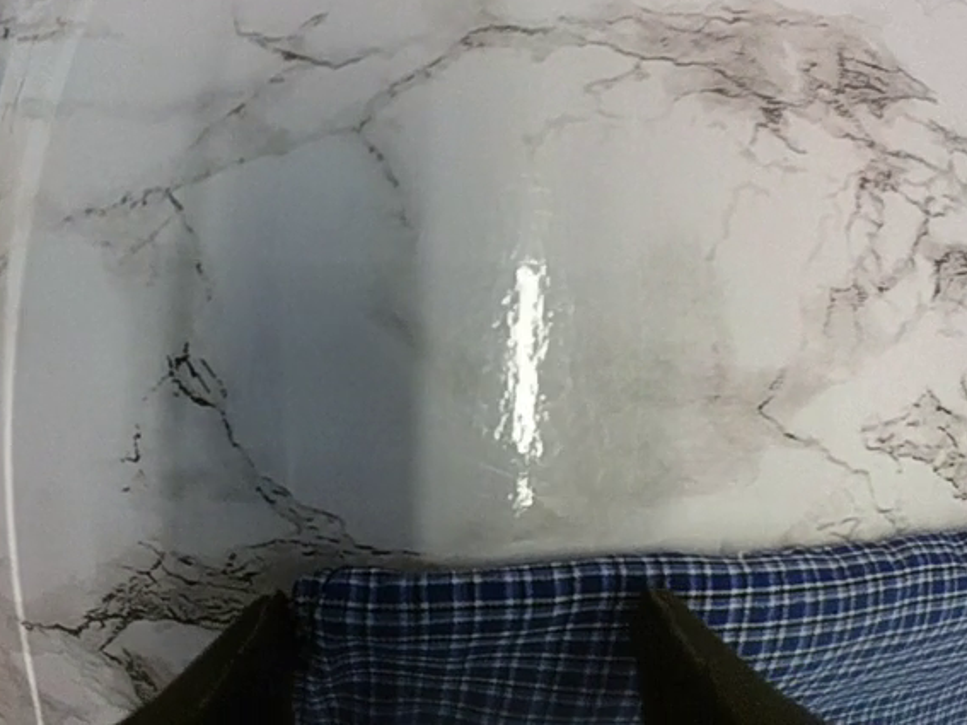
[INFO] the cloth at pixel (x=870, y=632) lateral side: right
